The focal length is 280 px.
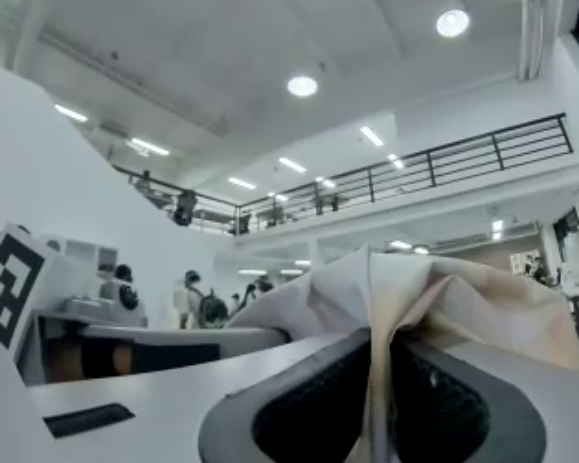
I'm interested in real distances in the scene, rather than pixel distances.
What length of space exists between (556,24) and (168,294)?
736.0 cm

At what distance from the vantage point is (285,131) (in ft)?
22.878

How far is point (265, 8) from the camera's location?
4370mm

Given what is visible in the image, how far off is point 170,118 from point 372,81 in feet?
18.266

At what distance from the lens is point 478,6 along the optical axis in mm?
2979

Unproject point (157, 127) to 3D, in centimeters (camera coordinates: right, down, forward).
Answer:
(-397.9, -285.1, 787.7)

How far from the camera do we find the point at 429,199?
14.683 feet

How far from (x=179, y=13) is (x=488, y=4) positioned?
5728mm

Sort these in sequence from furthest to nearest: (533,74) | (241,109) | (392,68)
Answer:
1. (241,109)
2. (392,68)
3. (533,74)

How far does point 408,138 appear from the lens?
5251mm

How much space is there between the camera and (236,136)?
805.3cm

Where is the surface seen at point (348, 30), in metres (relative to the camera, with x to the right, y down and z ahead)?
(0.950, -4.025, 4.639)

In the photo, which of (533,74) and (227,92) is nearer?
(533,74)

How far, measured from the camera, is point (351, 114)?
5.819m

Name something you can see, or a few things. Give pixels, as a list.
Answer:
- cloth (460, 296)

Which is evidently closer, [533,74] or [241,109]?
[533,74]

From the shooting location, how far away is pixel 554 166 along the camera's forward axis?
305.3 centimetres

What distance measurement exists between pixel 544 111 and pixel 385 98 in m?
3.356
